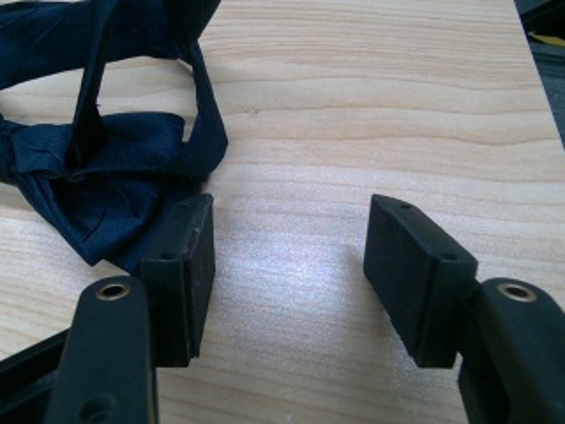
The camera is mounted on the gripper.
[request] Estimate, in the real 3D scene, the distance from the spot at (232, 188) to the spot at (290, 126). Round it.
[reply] Roughly 3 cm in a straight line.
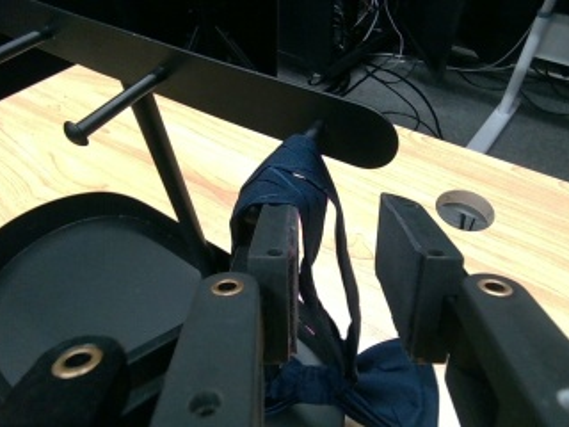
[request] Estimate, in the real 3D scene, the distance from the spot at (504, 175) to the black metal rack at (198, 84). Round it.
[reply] Roughly 32 cm in a straight line.
